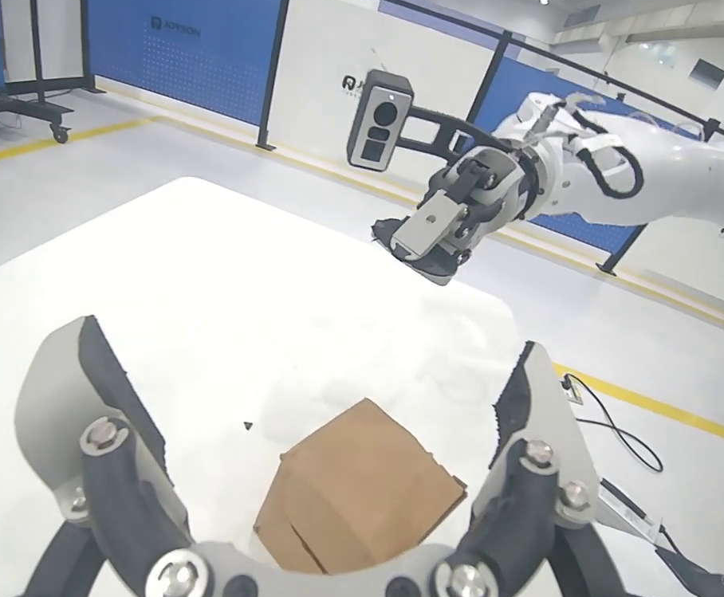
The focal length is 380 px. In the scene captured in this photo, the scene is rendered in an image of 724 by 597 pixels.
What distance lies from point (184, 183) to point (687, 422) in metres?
2.220

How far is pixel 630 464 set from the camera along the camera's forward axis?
1403mm

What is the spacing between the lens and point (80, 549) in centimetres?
6.4

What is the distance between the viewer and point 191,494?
233 mm

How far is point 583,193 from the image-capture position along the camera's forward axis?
34.6 centimetres

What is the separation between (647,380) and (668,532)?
0.924m

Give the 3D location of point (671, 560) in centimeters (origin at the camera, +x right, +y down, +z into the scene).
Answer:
(55.6, 46.4, 65.3)

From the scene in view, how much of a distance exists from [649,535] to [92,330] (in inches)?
58.19

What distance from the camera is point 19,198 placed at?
145.3 centimetres

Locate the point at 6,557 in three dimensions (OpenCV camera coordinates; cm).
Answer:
(-18.8, 13.7, 16.5)

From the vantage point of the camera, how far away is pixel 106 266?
15.02 inches

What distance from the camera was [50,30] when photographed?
241.8 centimetres

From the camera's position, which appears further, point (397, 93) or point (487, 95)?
point (487, 95)

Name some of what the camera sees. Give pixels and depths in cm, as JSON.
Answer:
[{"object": "carton", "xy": [360, 489], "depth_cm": 18.9}]

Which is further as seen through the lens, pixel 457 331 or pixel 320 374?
pixel 457 331

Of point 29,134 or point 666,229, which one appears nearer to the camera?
point 29,134

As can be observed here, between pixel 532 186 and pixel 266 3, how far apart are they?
119.68 inches

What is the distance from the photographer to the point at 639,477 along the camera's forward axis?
1359 mm
